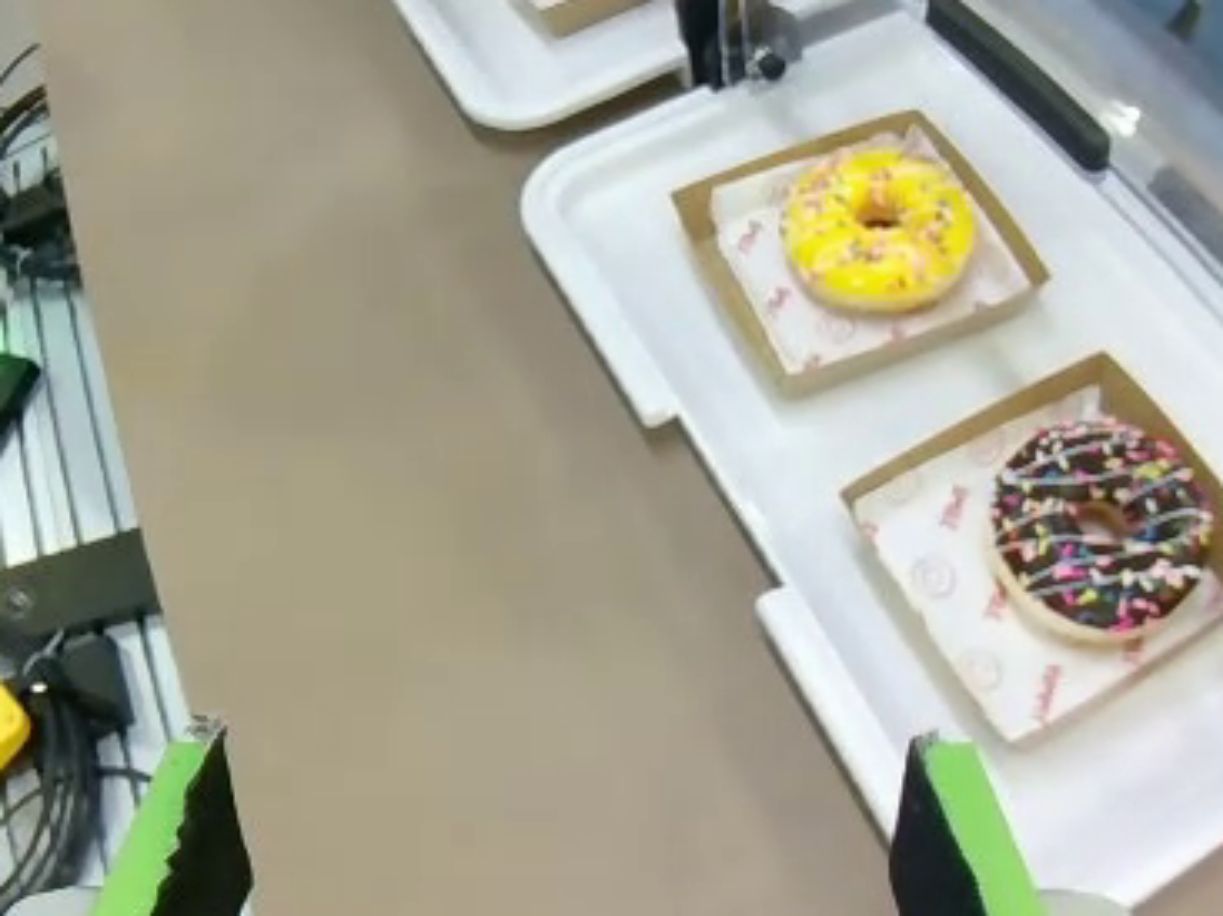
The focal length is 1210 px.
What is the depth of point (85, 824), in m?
0.650
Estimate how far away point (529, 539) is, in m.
0.536
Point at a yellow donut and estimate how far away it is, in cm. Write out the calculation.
Position in the image: (880, 225)
Opposite edges: (783, 232), (974, 232)
Span in the image = 974 - 783 = 191 px
Physical span: about 9.2 cm
Depth = focal length * physical span / span in the image = 1210 * 9.2 / 191 = 58.3 cm
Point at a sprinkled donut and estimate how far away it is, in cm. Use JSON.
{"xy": [1101, 519], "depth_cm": 43.5}
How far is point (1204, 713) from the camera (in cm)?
40.5
